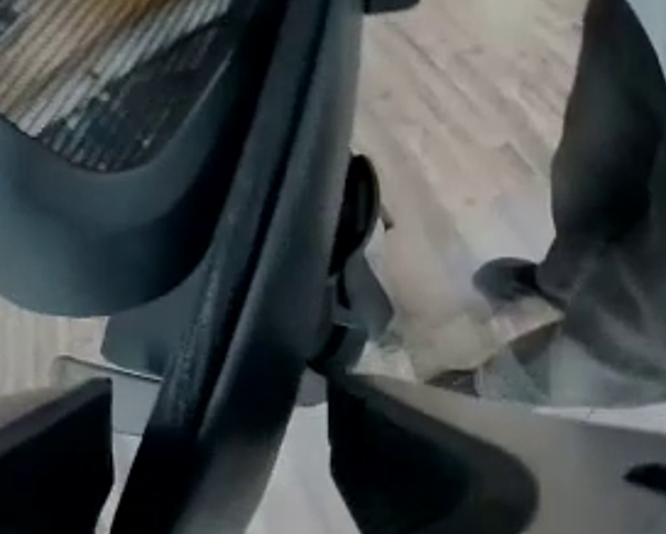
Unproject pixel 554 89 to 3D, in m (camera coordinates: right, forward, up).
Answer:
(0.792, 1.160, 0.567)

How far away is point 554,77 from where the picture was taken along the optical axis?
1.17 metres

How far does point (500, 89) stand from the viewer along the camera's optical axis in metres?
1.20

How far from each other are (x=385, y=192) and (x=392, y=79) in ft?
1.55

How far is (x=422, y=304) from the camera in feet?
3.49

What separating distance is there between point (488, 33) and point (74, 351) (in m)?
2.08

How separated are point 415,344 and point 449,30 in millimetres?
1176

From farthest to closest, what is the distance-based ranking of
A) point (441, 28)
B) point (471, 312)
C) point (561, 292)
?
point (441, 28) → point (471, 312) → point (561, 292)

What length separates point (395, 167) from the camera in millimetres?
1193

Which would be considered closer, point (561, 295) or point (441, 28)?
point (561, 295)

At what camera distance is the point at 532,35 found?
122.9 cm

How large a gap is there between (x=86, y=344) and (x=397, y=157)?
136.9 cm

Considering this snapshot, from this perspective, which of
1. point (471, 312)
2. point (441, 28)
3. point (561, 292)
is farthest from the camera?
point (441, 28)

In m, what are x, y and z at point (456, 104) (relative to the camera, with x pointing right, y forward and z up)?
(0.445, 1.214, 0.538)

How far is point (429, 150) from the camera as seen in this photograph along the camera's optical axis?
46.74 inches

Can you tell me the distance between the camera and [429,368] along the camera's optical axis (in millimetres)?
1016

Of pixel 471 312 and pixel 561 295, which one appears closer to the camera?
pixel 561 295

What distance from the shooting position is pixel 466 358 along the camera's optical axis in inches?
39.68

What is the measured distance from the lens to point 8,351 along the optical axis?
4.252 ft

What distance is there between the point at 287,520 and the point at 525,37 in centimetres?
176.8

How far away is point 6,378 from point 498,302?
6.415ft

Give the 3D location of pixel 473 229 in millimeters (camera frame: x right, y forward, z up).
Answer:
(411, 1093, 102)
